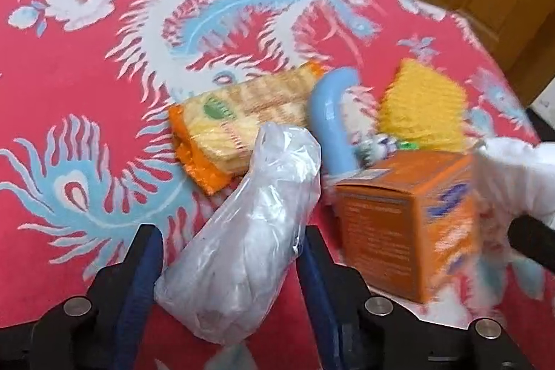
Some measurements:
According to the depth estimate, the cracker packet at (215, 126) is 16.7cm from the camera.
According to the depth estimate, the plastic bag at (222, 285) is 9.9cm from the camera.
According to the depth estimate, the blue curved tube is 16.9cm from the camera.
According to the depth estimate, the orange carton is 11.9cm from the camera.
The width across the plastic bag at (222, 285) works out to 2.8cm.
